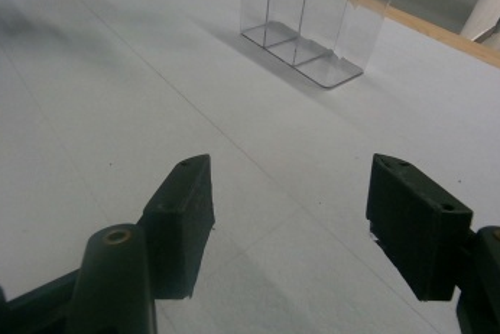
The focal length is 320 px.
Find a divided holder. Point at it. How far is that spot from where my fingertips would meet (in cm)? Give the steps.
Where the fingertips would meet: pixel (287, 178), depth: about 11.2 cm
Divided holder: pixel (312, 25), depth: about 25.5 cm
Ahead = object depth - fingertip depth = 25.5 - 11.2 = 14.3 cm
Right of the fingertips: about 3.2 cm
Down from the fingertips: about -11.6 cm
Straight-line distance = sqrt(ahead^2 + right^2 + down^2) = sqrt(14.3^2 + 3.2^2 + (-11.6)^2) = 18.7 cm
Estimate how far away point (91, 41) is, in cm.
29.7
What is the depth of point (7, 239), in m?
0.159
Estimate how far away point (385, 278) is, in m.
0.163
